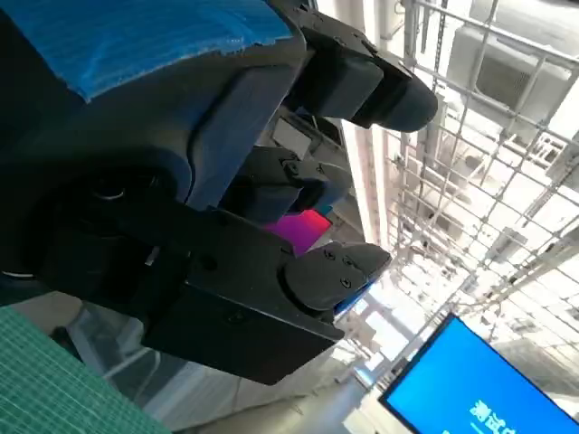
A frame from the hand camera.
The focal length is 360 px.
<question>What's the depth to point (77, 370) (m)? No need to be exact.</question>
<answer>Looks like 0.38 meters.</answer>
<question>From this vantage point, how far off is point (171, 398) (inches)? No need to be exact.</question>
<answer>Somewhere near 57 inches.</answer>
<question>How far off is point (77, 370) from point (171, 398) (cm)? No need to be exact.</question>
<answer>Around 124 centimeters, point to point.</answer>
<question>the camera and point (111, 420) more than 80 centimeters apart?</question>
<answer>no</answer>
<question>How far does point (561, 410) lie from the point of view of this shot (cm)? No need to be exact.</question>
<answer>I'd estimate 95 centimeters.</answer>
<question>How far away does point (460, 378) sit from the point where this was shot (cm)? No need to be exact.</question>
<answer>101 centimeters from the camera.</answer>
